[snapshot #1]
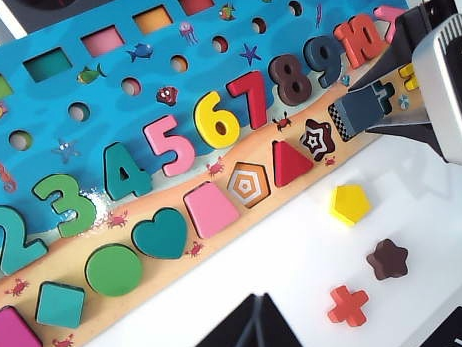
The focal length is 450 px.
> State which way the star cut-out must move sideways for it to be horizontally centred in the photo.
Left.
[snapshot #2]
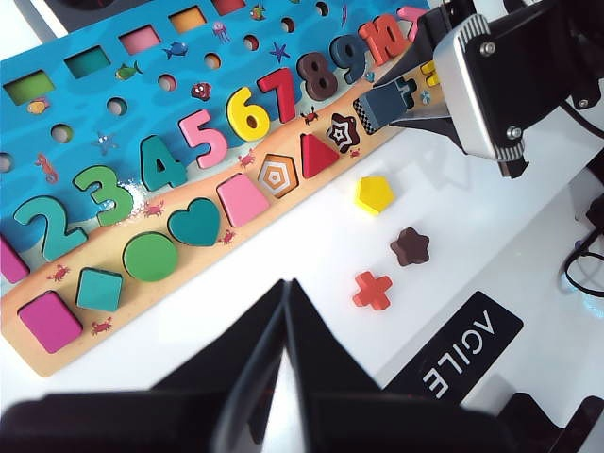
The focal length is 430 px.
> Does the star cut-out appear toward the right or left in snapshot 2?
Right.
